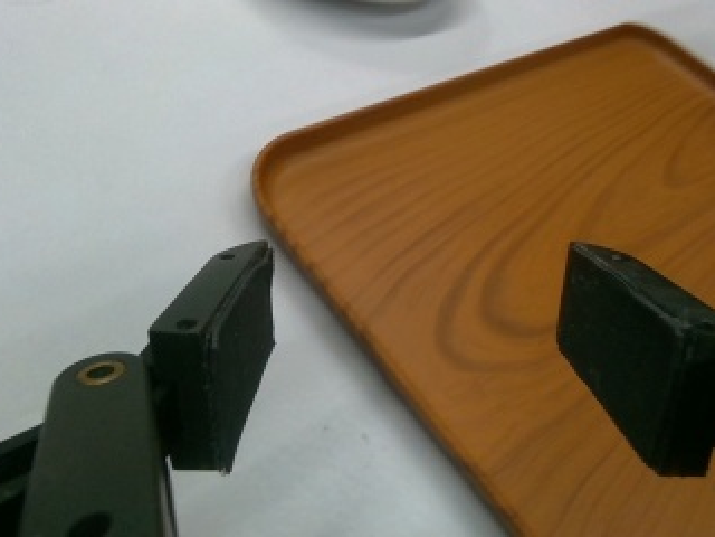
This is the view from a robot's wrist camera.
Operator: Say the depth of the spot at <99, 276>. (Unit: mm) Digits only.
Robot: 177
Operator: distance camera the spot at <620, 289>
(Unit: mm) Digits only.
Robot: 84
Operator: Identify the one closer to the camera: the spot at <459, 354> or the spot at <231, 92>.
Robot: spot at <459, 354>
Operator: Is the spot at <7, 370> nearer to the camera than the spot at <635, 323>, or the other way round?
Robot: spot at <635, 323>
